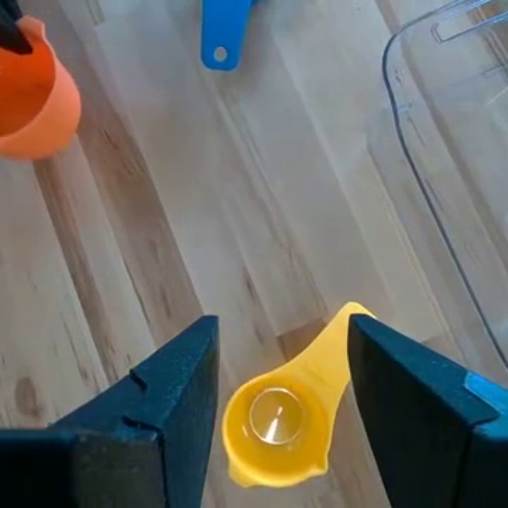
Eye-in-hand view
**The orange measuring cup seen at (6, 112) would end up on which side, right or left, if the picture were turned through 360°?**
left

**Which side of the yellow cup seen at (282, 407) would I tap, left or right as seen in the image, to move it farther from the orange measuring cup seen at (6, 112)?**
left

